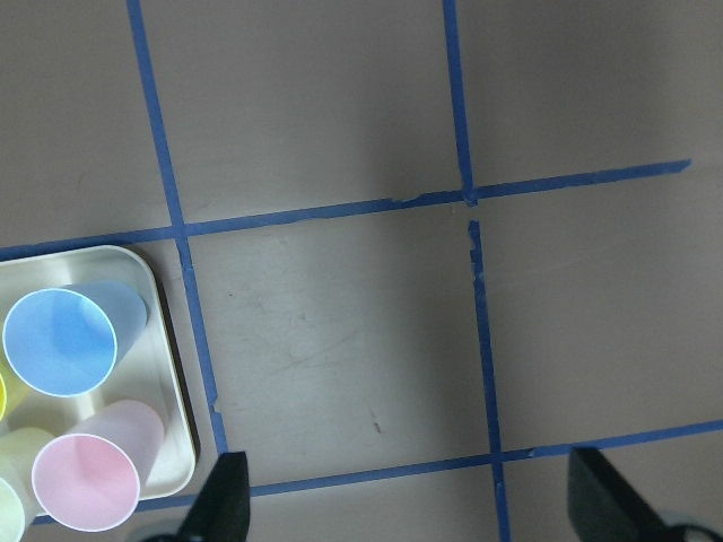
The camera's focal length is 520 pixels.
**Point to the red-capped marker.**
Not visible

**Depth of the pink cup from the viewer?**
38.3 cm

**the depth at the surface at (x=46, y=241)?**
42.8 cm

